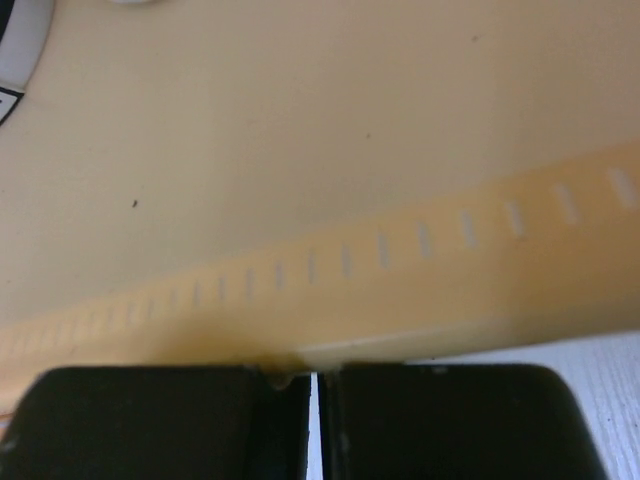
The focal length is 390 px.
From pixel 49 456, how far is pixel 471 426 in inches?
1.33

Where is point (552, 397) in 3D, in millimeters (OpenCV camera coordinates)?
(20, 14, 33)

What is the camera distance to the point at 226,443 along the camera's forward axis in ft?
0.108

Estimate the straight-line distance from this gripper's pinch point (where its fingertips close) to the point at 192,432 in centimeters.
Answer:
11.8

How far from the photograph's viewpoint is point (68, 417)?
0.032 meters

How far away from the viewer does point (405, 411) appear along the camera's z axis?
0.106ft

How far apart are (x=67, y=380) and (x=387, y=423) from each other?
29 millimetres

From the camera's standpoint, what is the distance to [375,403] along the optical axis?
3.3 centimetres

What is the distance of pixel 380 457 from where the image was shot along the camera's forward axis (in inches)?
1.20

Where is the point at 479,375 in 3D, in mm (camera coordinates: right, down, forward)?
(15, 12, 35)

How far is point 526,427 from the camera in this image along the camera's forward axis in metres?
0.031

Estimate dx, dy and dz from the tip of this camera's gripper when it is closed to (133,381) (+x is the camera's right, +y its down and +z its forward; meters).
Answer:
(-0.015, -0.008, -0.113)

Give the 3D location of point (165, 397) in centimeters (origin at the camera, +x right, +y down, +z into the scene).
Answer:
(-1.3, 1.4, 3.4)

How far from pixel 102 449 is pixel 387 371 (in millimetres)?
24

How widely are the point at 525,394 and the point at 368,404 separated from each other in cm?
1.4

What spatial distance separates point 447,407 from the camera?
0.033m

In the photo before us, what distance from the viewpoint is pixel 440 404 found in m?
0.033

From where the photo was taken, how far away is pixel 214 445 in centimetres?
3.1
